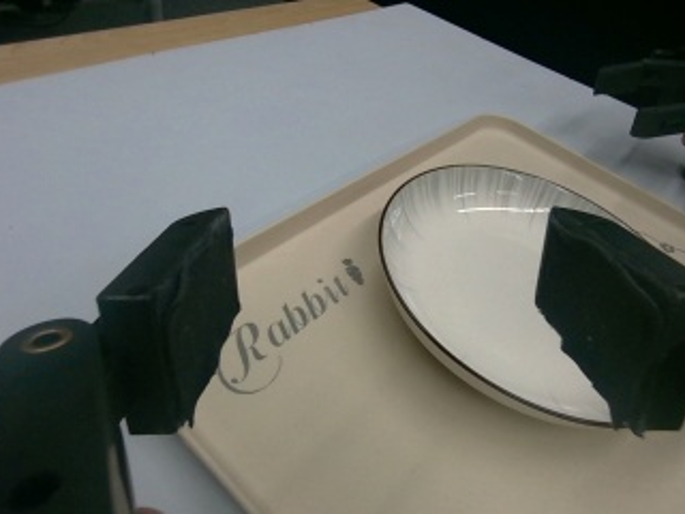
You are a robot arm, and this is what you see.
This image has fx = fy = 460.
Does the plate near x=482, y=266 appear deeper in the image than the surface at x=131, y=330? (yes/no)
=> yes
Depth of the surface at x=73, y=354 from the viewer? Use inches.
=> About 2.5 in.
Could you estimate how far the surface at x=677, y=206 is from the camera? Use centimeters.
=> Roughly 39.2 cm.
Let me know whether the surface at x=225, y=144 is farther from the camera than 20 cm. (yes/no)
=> yes
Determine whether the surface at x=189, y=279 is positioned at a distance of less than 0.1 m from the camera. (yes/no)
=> yes
